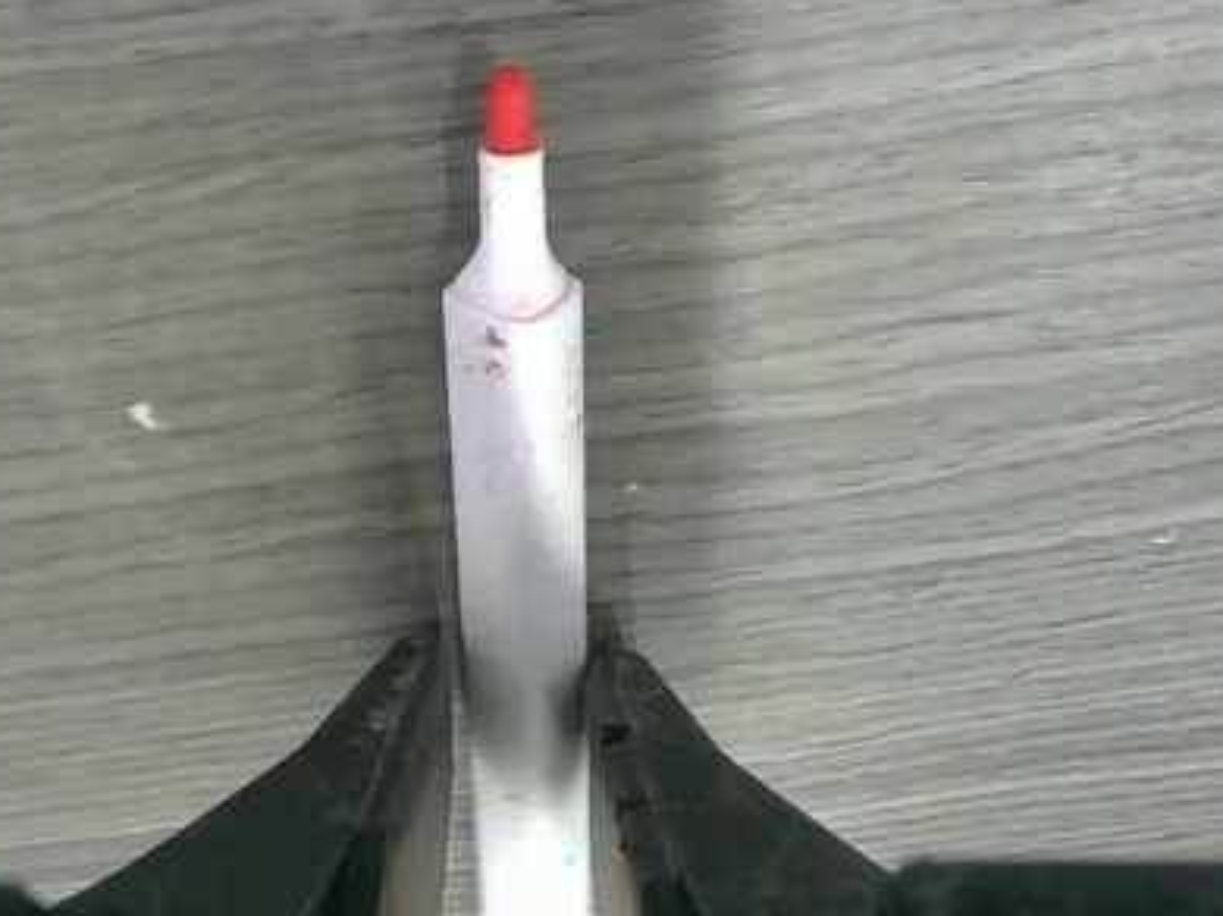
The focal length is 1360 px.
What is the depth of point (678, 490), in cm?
14.0
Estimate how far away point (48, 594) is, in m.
0.144
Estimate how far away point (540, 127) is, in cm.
11.9
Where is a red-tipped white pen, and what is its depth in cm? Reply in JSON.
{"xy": [512, 299], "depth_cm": 11.9}
